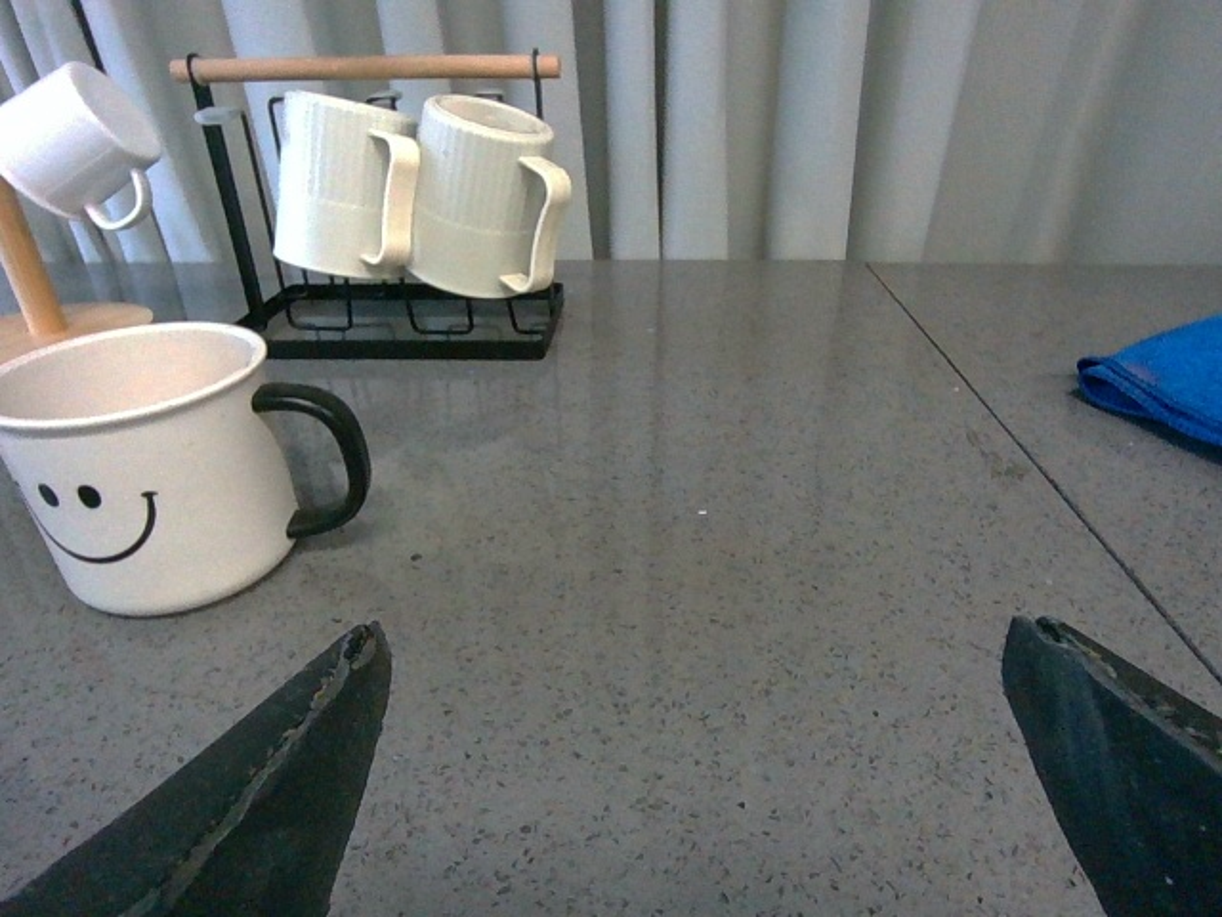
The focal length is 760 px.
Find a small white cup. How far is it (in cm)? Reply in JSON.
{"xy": [350, 157], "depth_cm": 43.2}
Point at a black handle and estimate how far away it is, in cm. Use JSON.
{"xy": [277, 396], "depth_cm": 28.0}
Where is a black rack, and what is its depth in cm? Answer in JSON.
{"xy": [319, 316], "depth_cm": 58.9}
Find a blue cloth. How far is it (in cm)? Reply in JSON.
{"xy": [1165, 377], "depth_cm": 40.9}
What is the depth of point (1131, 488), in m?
0.358
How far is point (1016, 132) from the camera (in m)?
0.672
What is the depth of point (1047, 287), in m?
0.636
